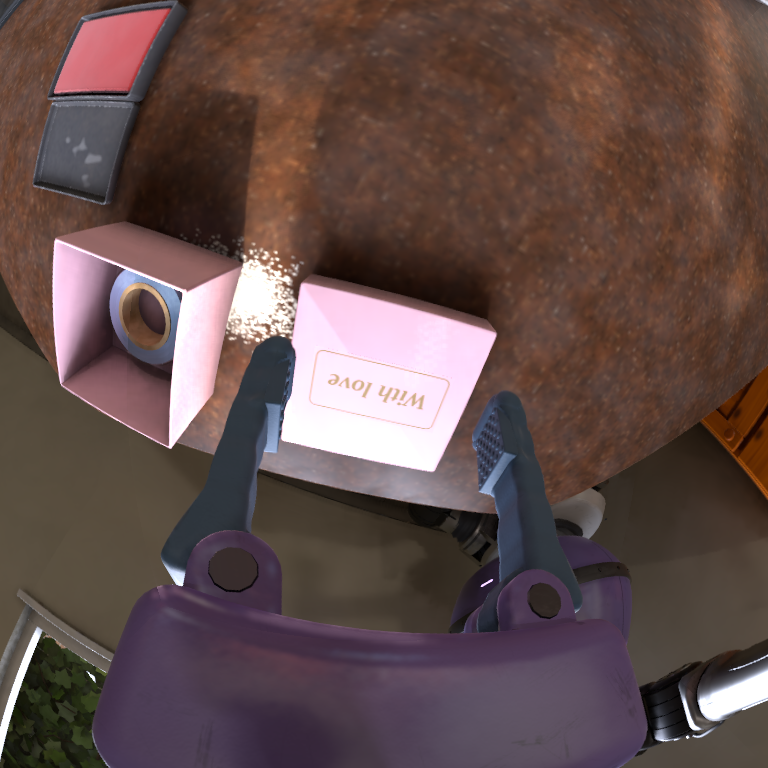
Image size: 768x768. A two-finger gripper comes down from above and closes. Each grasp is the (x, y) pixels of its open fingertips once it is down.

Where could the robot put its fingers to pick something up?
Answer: [[151, 281], [166, 220]]

